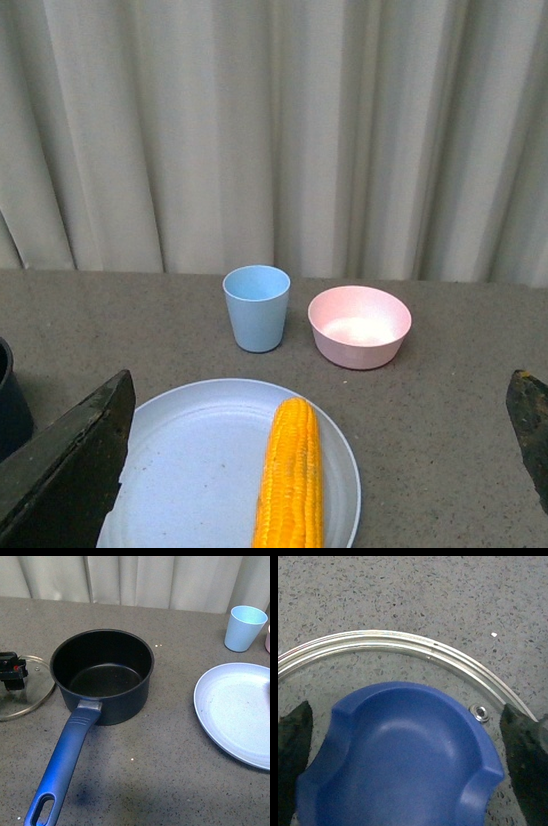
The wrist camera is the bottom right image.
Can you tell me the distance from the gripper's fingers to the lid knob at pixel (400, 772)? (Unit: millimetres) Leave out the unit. 21
